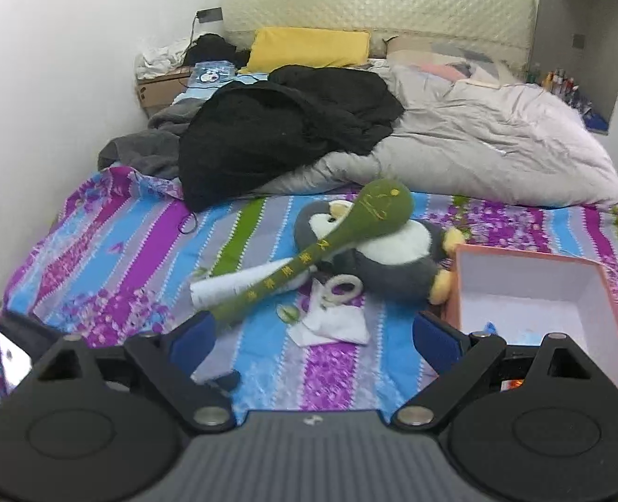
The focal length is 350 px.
Input: Nearer to camera: pixel (120, 28), or pixel (236, 194)?
Output: pixel (236, 194)
Input: Tell me which of pixel (311, 16) and pixel (27, 260) sits nearer to the lens.
Output: pixel (27, 260)
Input: Of pixel (268, 446) and pixel (121, 283), which one is farther from the camera?
Output: pixel (121, 283)
Input: how far is pixel (120, 28) from pixel (565, 34) in real life
Measure in millimeters.
Output: 2561 millimetres
